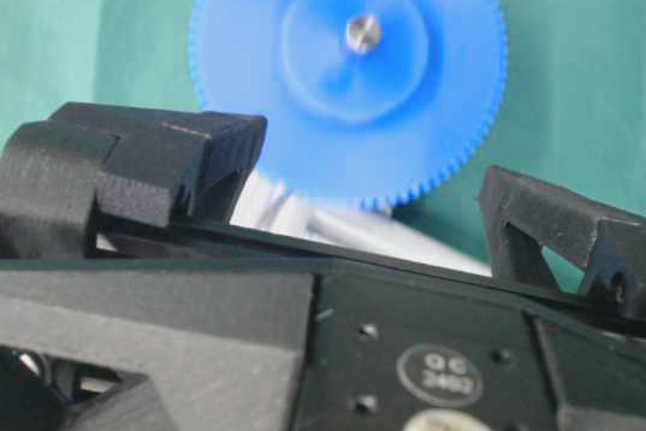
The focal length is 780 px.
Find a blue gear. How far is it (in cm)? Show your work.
Position in the image: (373, 128)
Edges: (190, 58), (507, 58)
Size in pixels = 507 - 190 = 317 px
Real size ≈ 12.0 cm
Depth = focal length × real size / size in pixels = 780 × 12.0 / 317 = 29.5 cm
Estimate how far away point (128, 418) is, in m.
0.096
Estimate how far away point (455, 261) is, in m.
0.317
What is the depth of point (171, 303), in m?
0.094
